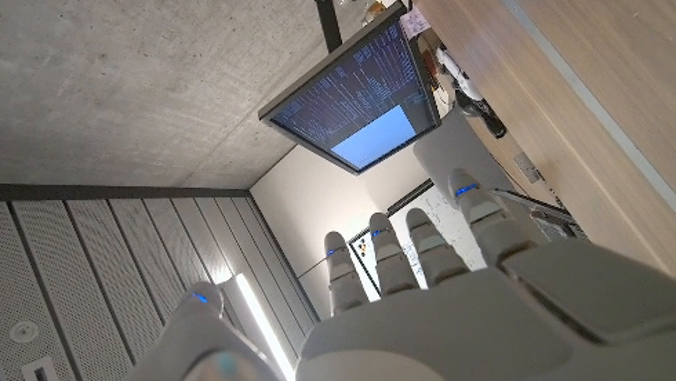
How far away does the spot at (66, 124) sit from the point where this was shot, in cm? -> 121.5 centimetres
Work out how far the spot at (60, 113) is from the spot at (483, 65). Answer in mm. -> 1460 millimetres
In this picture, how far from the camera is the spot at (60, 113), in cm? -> 115.9 centimetres
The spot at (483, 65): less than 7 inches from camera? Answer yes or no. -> no
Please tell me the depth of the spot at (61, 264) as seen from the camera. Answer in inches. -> 48.6 inches
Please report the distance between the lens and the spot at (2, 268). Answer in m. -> 1.075 metres
